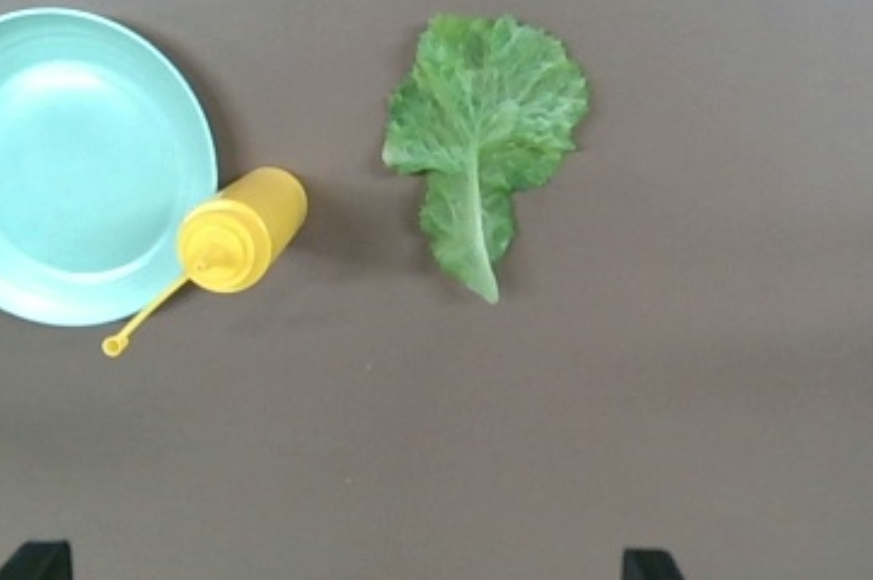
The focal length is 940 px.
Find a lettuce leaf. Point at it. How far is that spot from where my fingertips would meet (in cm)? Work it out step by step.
Where the fingertips would meet: pixel (355, 569), depth: about 16.4 cm
Lettuce leaf: pixel (489, 105), depth: about 56.9 cm
Ahead = object depth - fingertip depth = 56.9 - 16.4 = 40.5 cm
Right of the fingertips: about 5.5 cm
Down from the fingertips: about -13.5 cm
Total distance = sqrt(ahead^2 + right^2 + down^2) = sqrt(40.5^2 + 5.5^2 + (-13.5)^2) = 43.0 cm
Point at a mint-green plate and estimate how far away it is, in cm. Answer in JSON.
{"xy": [59, 141], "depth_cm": 59.6}
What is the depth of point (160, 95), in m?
0.580
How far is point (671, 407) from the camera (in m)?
0.620
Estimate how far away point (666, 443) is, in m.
0.625
